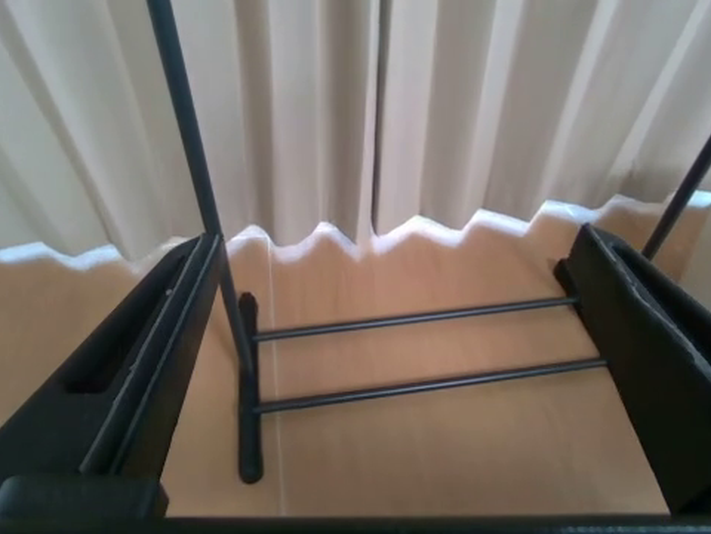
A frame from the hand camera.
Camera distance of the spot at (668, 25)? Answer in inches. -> Approx. 38.3 in
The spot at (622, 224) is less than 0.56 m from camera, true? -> No
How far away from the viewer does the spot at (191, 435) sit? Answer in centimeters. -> Approx. 88.6 cm
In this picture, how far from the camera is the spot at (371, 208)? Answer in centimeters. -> Approx. 115.5 cm
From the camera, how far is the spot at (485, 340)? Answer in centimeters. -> Approx. 105.1 cm
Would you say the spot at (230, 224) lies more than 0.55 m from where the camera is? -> Yes
